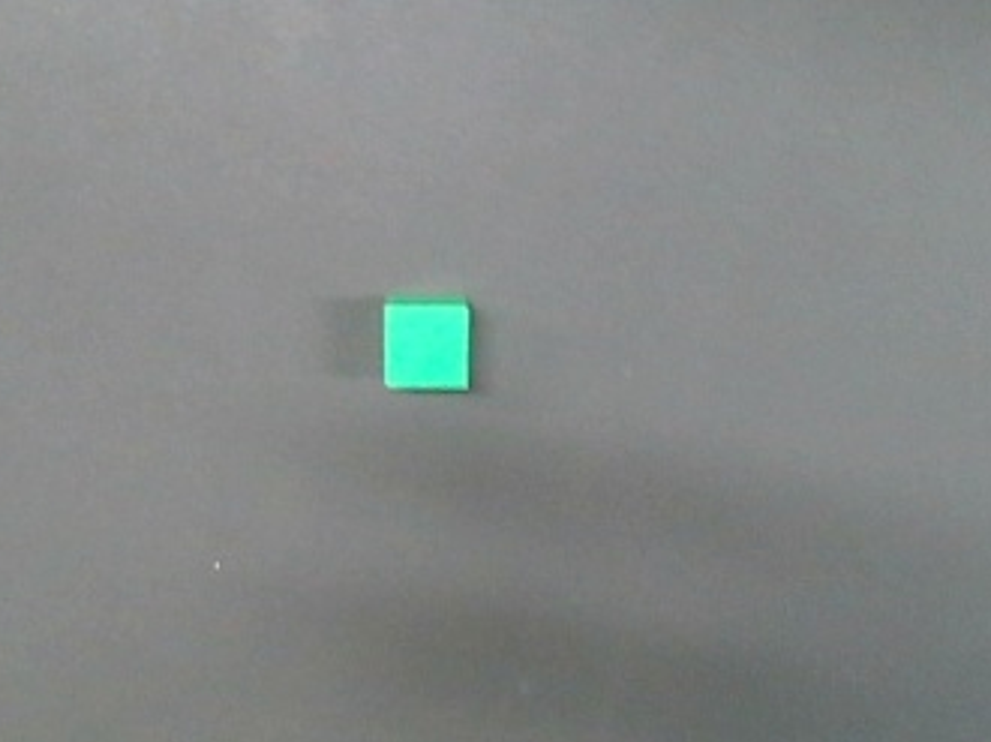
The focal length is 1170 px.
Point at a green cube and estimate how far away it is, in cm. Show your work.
Position in the image: (427, 331)
Edge pixels: (426, 301), (426, 389)
Apparent span = 389 − 301 = 88 px
Actual span ≈ 3.8 cm
Distance = focal length × actual span ÷ apparent span = 1170 × 3.8 ÷ 88 = 50.5 cm
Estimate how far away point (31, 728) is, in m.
0.572
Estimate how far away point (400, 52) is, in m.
0.495
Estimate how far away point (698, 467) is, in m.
0.532
